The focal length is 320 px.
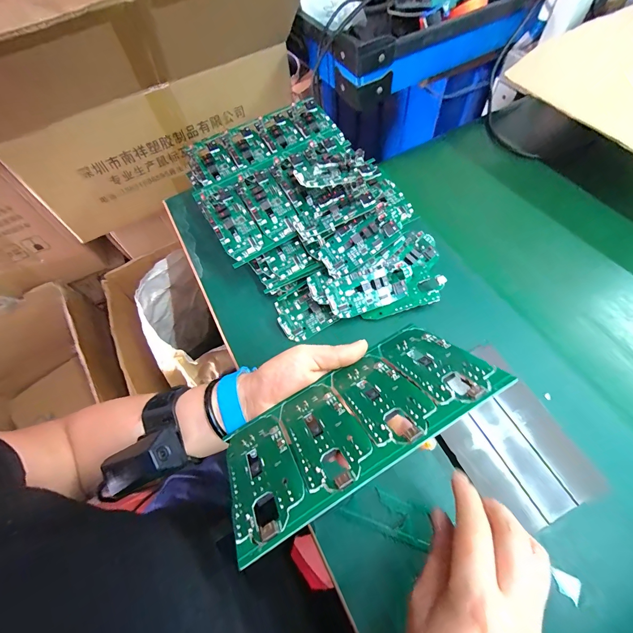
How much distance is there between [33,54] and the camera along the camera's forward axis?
331 mm

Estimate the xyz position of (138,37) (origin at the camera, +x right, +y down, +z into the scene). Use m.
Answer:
(-0.216, -0.339, 0.392)

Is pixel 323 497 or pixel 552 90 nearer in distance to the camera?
pixel 323 497

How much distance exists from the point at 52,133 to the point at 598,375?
0.755 m

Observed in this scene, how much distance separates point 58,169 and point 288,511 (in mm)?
606

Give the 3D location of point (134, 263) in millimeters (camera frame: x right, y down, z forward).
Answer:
(-423, -124, 748)

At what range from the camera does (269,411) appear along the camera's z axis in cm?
26.8

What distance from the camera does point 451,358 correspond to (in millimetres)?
238

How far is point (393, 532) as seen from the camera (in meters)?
0.277

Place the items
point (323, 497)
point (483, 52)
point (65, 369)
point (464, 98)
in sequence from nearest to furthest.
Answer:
point (323, 497) < point (483, 52) < point (464, 98) < point (65, 369)

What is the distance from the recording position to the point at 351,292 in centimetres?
35.9

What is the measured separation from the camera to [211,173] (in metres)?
0.403

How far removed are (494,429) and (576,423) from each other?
10.5 cm

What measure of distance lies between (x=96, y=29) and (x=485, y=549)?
58.4 cm

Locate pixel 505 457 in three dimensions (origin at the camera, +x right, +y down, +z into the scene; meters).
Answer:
(0.170, 0.127, 0.291)

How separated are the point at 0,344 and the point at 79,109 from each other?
0.611m

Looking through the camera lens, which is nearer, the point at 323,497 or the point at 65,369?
the point at 323,497

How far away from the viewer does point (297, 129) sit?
42.5cm

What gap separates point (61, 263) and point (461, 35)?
2.968ft

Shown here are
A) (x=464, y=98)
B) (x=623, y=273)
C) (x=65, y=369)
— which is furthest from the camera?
(x=65, y=369)

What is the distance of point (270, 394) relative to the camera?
0.890 feet

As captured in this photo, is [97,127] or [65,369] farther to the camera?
[65,369]

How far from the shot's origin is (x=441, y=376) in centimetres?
22.5
